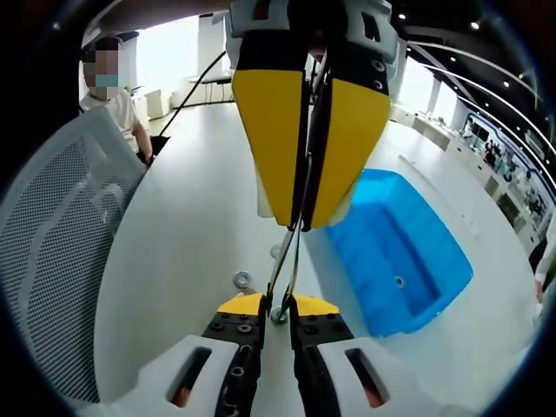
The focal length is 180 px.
which nearer the washer seen at x=278, y=315 or the blue container seen at x=373, y=226 = The washer.
the point at x=162, y=142 vs the point at x=385, y=148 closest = The point at x=385, y=148.
the point at x=235, y=81 z-depth = 1.7 inches.
measured depth of the point at x=241, y=260 = 6.2 inches.
